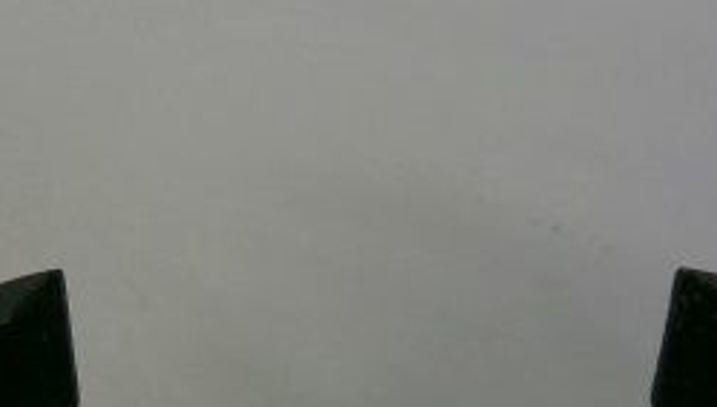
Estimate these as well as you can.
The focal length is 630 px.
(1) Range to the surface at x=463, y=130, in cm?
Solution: approx. 21 cm
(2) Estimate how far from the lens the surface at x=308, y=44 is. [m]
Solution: approx. 0.25 m
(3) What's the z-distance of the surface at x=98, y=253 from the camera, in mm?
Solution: approx. 175 mm
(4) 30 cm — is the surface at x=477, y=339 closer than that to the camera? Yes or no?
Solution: yes
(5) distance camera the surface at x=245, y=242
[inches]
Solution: approx. 7 in
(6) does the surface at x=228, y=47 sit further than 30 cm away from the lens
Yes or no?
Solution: no
